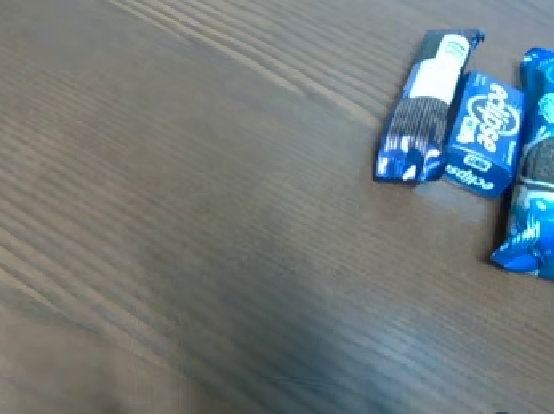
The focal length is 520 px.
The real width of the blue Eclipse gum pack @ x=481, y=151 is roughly 3.6 centimetres.
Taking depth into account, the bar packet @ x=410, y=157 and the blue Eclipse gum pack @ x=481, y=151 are 4.0 centimetres apart.
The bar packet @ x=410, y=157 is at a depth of 25.8 centimetres.
